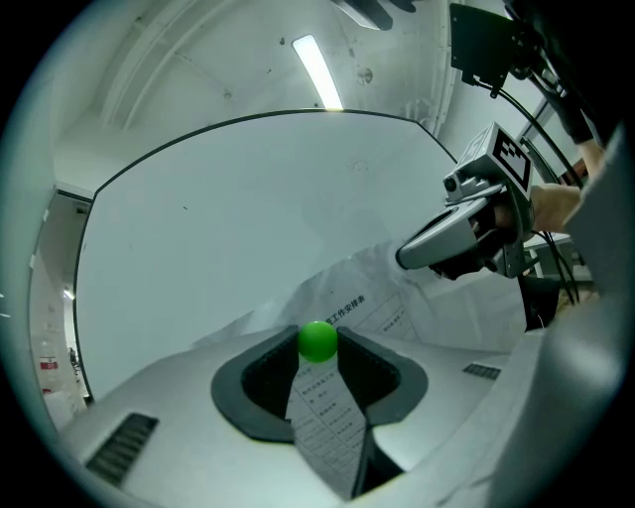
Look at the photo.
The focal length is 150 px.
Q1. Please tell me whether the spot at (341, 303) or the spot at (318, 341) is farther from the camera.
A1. the spot at (341, 303)

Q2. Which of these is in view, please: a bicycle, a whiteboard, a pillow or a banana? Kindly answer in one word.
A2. Whiteboard

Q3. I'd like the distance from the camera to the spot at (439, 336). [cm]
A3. 17.6 cm

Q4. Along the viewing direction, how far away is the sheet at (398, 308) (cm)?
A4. 18.4 cm

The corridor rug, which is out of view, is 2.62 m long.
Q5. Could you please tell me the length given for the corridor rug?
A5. The corridor rug is given as 2.62 m long.

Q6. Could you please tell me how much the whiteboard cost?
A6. I'm sorry, but the photo can't tell me what the whiteboard cost.

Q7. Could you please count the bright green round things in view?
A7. There is one bright green round thing in view.

